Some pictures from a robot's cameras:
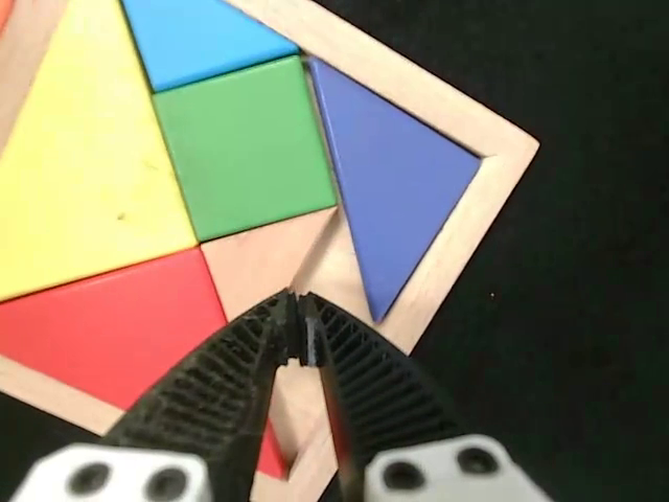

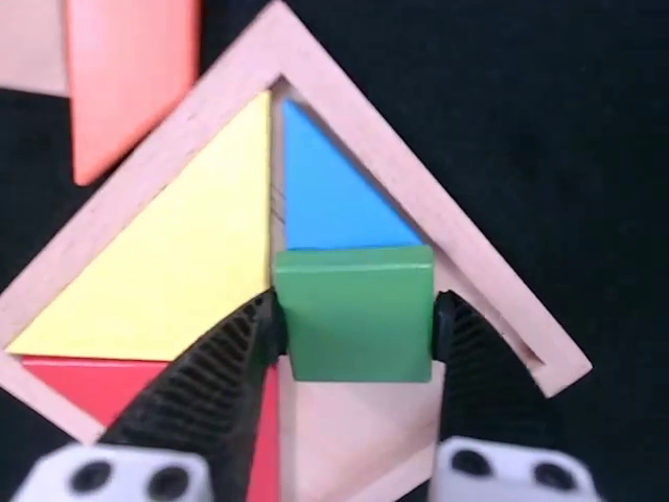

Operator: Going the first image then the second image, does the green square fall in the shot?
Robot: Yes
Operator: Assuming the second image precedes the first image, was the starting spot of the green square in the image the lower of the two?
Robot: Yes
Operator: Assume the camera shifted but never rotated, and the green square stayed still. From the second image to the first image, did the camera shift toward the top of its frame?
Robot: No
